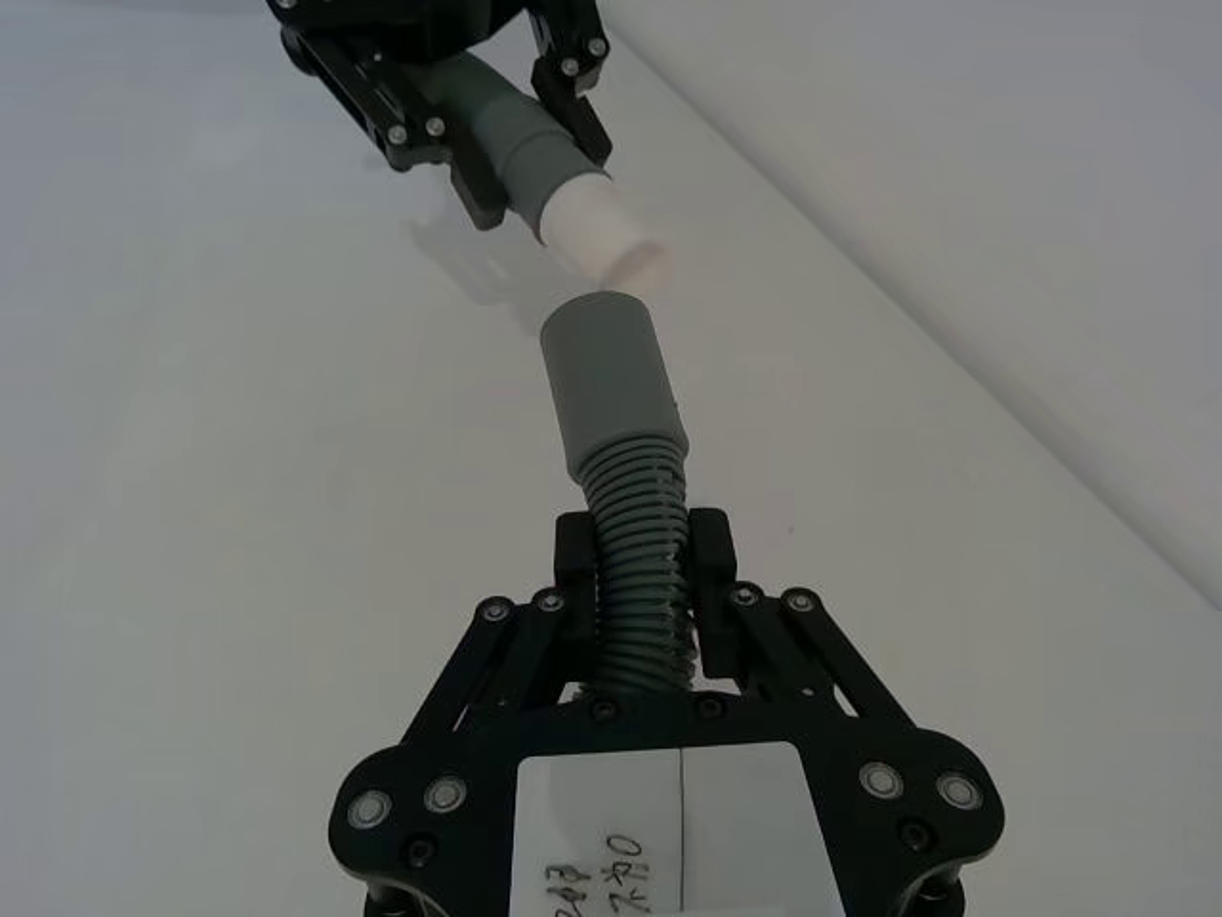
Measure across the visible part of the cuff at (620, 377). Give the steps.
Actual size ≈ 2.6 cm
Endpoints: (553, 393), (663, 368)
Size in the image = √((663 - 553)² + (393 - 368)²) = 113 px
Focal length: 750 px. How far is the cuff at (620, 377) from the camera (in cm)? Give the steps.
Depth = focal length · actual size / size in the image = 750 · 2.6 / 113 = 17.3 cm
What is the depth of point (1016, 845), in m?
0.22
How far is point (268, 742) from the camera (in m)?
0.21
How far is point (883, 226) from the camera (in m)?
0.38
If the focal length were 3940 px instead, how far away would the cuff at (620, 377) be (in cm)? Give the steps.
Depth = focal length · actual size / size in the image = 3940 · 2.6 / 113 = 90.7 cm
